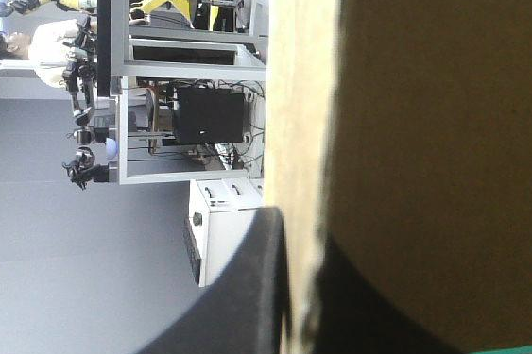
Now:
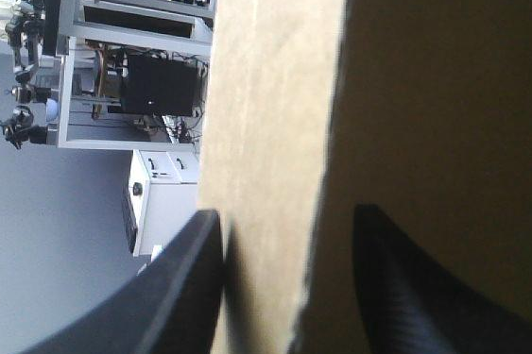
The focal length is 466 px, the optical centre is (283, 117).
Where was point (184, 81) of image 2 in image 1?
[233, 108]
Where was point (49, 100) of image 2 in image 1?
[108, 139]
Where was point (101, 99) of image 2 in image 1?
[156, 133]
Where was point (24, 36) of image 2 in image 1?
[79, 80]
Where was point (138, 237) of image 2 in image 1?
[202, 267]
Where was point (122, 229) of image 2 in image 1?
[186, 261]
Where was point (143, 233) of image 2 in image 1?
[206, 263]
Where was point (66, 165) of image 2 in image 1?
[128, 201]
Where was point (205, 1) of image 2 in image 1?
[245, 27]
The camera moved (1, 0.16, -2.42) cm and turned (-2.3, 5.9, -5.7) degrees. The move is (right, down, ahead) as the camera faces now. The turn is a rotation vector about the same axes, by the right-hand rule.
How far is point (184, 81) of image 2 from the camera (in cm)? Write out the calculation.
Match in image 1: (233, 108)
Lens distortion: small
With the camera's turn undone = (233, 108) rotated by (2.3, -5.9, 5.7) degrees = (186, 82)
Disparity in x = 186 - 184 = 2 px, too small to triangulate
Depth: about 277.6 cm
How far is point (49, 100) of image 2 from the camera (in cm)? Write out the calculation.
Match in image 1: (108, 139)
Lens distortion: small
With the camera's turn undone = (108, 139) rotated by (2.3, -5.9, 5.7) degrees = (51, 100)
Disparity in x = 51 - 49 = 2 px, too small to triangulate
Depth: about 251.2 cm
